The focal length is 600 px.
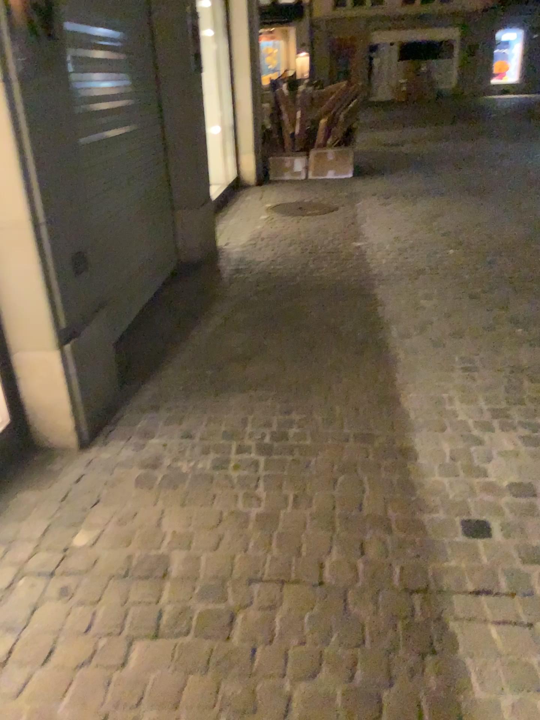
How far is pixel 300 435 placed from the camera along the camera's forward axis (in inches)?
96.7

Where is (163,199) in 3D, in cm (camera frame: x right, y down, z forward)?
(-77, -111, 434)

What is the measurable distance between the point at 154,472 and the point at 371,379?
1.18m

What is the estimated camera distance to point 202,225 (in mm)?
4668

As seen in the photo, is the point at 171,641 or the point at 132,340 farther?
the point at 132,340

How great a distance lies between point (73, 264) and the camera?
2607 mm

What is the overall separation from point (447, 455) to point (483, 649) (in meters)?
0.88

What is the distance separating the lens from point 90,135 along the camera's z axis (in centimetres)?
297

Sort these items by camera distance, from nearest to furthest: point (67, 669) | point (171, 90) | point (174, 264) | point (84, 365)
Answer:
point (67, 669) < point (84, 365) < point (171, 90) < point (174, 264)

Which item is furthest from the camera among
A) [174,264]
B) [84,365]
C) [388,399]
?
[174,264]

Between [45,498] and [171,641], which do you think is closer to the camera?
[171,641]

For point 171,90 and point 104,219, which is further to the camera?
point 171,90

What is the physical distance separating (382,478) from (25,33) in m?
1.93

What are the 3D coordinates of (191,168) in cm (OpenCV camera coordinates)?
(-58, -136, 442)

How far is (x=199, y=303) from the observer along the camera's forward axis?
3.89 meters

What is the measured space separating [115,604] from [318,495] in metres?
0.77

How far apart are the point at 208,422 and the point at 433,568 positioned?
3.73ft

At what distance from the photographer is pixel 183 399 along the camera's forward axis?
2740 millimetres

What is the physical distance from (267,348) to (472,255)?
2303mm

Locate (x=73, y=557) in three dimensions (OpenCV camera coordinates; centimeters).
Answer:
(-61, 63, 185)

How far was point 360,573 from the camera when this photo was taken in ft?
5.80

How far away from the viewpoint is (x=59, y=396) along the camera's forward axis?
2.24 meters

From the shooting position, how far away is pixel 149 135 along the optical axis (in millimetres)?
4055
